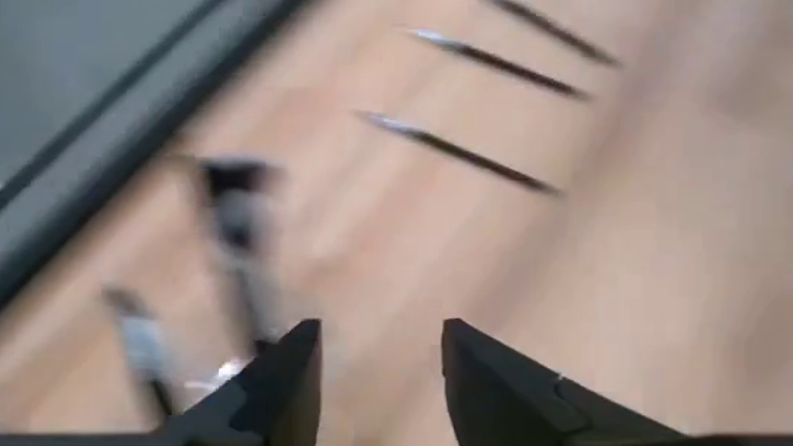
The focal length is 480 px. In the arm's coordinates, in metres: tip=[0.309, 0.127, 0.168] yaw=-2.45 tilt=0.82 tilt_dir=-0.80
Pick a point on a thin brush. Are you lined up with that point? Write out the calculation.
Thin brush: at (426, 138)
Spot straight below the gripper: (386, 435)
Offset right in the picture ≈ 0.037 m
Offset up in the picture ≈ 0.199 m
Picture right, in the arm's axes = (cos(yaw), sin(yaw)) = (cos(-2.45), sin(-2.45)) = (-0.770, -0.638)
Picture up, in the arm's axes = (-sin(yaw), cos(yaw)) = (0.638, -0.770)
Move = offset right * picture right + offset up * picture up = 0.037 * (-0.770, -0.638) + 0.199 * (0.638, -0.770) = (0.098, -0.177) m
New position = tip + move = (0.309, 0.127) + (0.098, -0.177) = (0.407, -0.050) m
Length of the move = sqrt(0.098^2 + (-0.177)^2) = 0.202 m
Lined up (within 0.02 m)? 0.202 >= 0.02, so no
